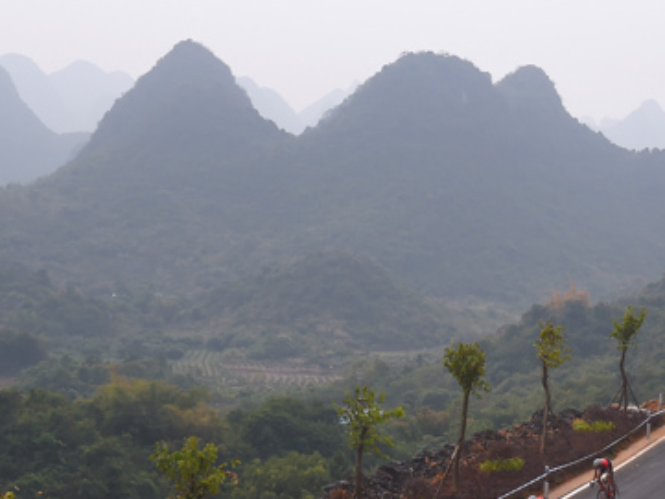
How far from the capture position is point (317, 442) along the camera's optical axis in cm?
6803

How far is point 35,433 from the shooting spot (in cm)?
6326

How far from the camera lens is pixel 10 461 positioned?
60.3 metres

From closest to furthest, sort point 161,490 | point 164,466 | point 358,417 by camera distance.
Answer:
1. point 164,466
2. point 358,417
3. point 161,490

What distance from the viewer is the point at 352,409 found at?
20.5 metres

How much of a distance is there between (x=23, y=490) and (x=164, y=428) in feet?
47.9

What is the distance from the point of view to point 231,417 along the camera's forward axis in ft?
233

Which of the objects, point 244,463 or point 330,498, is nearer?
point 330,498

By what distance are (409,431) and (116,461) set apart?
26939 mm

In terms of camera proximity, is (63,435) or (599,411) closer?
(599,411)

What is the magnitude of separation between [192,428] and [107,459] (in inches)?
377

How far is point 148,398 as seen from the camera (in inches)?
2846

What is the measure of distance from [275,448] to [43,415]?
1750 centimetres

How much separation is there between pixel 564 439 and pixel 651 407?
7.38m

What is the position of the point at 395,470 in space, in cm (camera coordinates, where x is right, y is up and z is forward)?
(191, -672, 2571)

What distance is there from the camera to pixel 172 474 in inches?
675

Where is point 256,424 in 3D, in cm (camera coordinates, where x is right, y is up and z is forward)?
(-593, -1394, 6808)

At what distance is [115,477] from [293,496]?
13.8m

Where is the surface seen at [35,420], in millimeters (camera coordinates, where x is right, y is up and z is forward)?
(-21689, -12659, 64036)

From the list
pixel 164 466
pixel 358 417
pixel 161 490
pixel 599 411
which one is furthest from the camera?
pixel 161 490

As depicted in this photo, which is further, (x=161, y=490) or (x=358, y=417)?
(x=161, y=490)

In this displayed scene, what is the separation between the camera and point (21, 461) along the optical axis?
6087 centimetres

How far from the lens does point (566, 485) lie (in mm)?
24454
